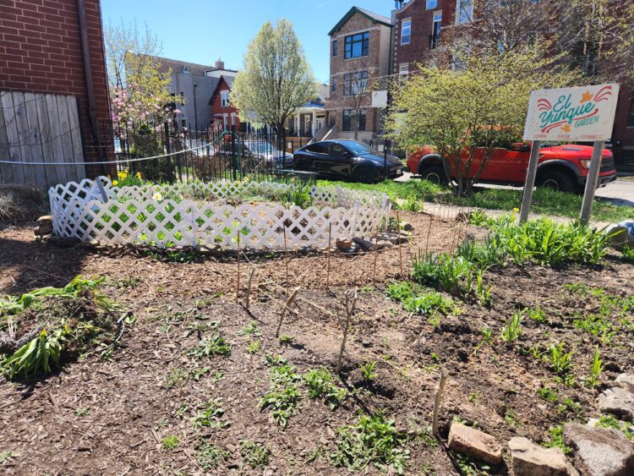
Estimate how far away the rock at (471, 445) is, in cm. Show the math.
Edges: (448, 433), (502, 454)
Actual size ≈ 27.4 cm
Size in pixels = √((502 - 448)² + (454 - 433)²) = 58 px
Focal length ≈ 400 px
Distance from the camera = focal length · actual size / size in pixels = 400 · 27.4 / 58 = 189.0 cm
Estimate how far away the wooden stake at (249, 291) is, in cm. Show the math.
Edges: (253, 268), (246, 311)
Actual size ≈ 34.6 cm
Size in pixels = √((253 - 246)² + (311 - 268)²) = 44 px
Distance from the camera = focal length · actual size / size in pixels = 400 · 34.6 / 44 = 314.5 cm
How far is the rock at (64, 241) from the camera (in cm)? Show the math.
Edges: (46, 240), (80, 242)
Actual size ≈ 38.7 cm
Size in pixels = √((80 - 46)² + (242 - 240)²) = 34 px
Distance from the camera = focal length · actual size / size in pixels = 400 · 38.7 / 34 = 455.3 cm
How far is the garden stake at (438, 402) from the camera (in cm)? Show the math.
Edges: (444, 368), (432, 434)
Actual size ≈ 33.0 cm
Size in pixels = √((444 - 432)² + (434 - 368)²) = 67 px
Distance from the camera = focal length · actual size / size in pixels = 400 · 33.0 / 67 = 197.0 cm
